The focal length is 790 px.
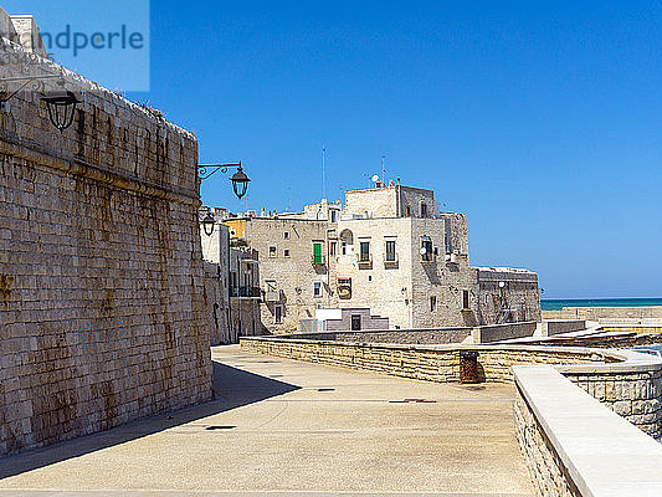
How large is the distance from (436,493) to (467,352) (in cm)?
1108

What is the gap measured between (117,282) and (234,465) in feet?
19.4

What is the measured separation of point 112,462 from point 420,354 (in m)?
11.5

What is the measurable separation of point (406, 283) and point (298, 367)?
1071 inches

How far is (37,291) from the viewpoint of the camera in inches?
474

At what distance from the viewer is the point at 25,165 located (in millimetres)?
11979

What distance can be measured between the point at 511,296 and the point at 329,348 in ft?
123

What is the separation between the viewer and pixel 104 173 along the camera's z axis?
14.3m

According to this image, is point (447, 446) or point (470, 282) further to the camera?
point (470, 282)

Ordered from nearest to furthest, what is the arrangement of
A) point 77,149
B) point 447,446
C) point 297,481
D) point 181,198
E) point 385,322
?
1. point 297,481
2. point 447,446
3. point 77,149
4. point 181,198
5. point 385,322

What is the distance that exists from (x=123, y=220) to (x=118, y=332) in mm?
2153

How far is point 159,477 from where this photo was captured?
928 centimetres

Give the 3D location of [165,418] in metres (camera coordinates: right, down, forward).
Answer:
(-3.20, 3.28, 15.35)

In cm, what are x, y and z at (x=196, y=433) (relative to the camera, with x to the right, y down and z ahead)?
(-220, 303, 1303)

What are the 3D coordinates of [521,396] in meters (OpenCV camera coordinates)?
(2.34, 1.83, 9.74)

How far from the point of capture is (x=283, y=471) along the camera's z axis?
943 cm

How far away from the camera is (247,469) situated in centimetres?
966

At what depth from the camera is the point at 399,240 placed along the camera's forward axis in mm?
53101

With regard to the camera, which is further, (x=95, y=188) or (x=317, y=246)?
(x=317, y=246)

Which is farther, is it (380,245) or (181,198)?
(380,245)

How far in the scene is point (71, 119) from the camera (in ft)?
41.0

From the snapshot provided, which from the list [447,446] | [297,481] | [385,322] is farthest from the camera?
[385,322]

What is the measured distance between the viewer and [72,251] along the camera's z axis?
13.2 metres
